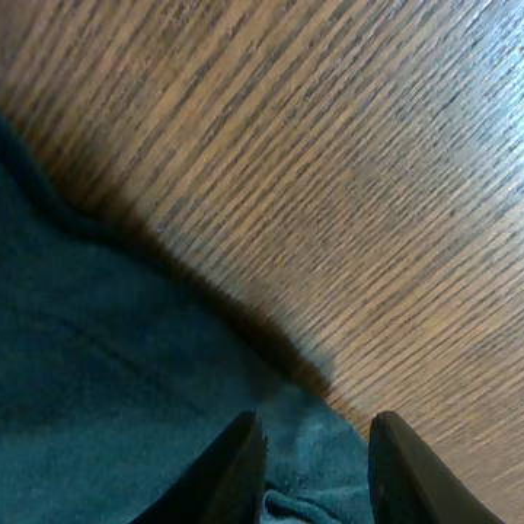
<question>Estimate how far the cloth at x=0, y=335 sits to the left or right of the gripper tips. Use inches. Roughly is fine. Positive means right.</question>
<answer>-2</answer>
